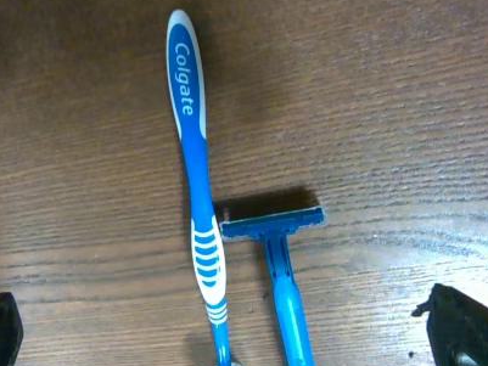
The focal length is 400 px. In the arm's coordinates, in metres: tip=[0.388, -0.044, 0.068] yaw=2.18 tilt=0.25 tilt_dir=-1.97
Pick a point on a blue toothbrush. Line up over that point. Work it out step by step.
Blue toothbrush: pixel (183, 41)
Where the gripper would land: (231, 221)
Error right in the picture ≈ -0.019 m
Error up in the picture ≈ 0.069 m
Picture right, in the arm's axes = (cos(yaw), sin(yaw)) = (cos(2.18), sin(2.18)) = (-0.572, 0.820)
Picture up, in the arm's axes = (-sin(yaw), cos(yaw)) = (-0.820, -0.572)
Move = error right · picture right + error up · picture up = -0.019 · (-0.572, 0.820) + 0.069 · (-0.820, -0.572) = (-0.046, -0.055) m
New position = tip + move = (0.388, -0.044) + (-0.046, -0.055) = (0.342, -0.099) m
Distance to move = √((-0.046)² + (-0.055)²) = 0.072 m
Already lined up (within 0.02 m)? 0.072 ≥ 0.02, so no
